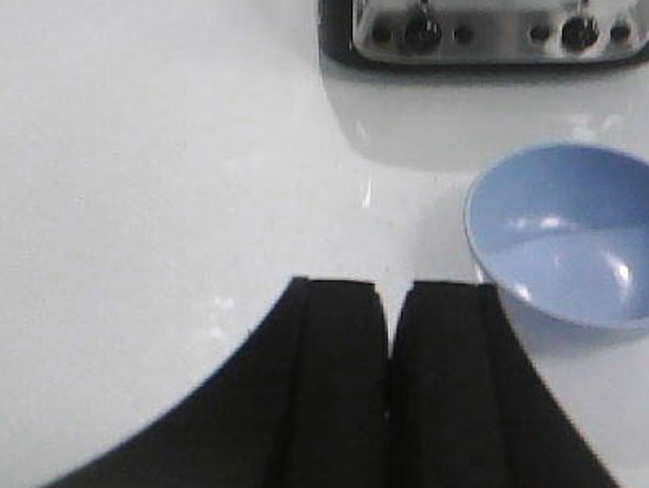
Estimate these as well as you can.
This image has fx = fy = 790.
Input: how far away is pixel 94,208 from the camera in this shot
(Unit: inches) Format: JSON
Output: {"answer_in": 20.5}
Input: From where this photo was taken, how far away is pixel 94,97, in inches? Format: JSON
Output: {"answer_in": 23.3}
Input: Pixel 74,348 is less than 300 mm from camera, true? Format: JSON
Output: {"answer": false}
